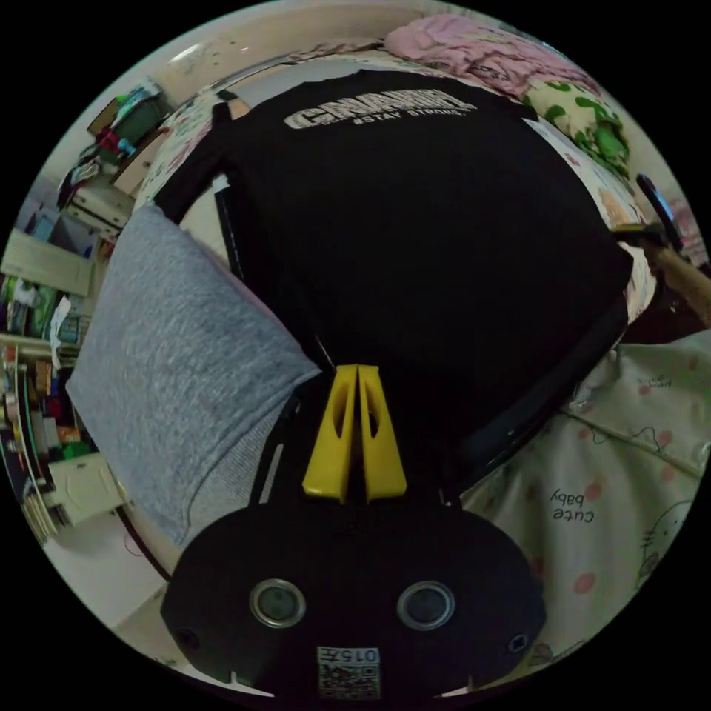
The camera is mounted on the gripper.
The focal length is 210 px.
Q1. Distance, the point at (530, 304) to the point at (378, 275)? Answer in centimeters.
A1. 16.4 cm

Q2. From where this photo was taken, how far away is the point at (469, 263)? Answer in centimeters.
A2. 17.3 cm

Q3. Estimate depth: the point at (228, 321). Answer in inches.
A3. 4.7 in

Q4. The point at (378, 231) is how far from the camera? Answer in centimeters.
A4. 17.9 cm

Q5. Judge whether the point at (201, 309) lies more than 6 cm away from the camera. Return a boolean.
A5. True

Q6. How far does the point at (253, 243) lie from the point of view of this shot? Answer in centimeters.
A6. 19.1 cm

